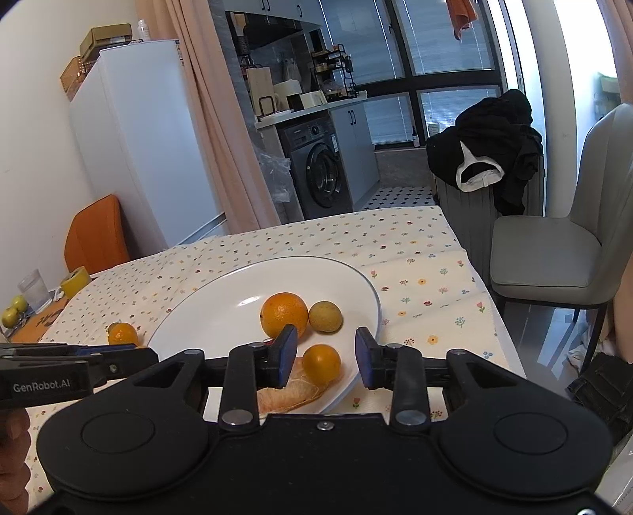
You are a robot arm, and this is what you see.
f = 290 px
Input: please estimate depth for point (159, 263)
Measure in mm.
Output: About 510 mm
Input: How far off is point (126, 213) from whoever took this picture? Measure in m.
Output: About 1.027 m
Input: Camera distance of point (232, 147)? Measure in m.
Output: About 1.181 m
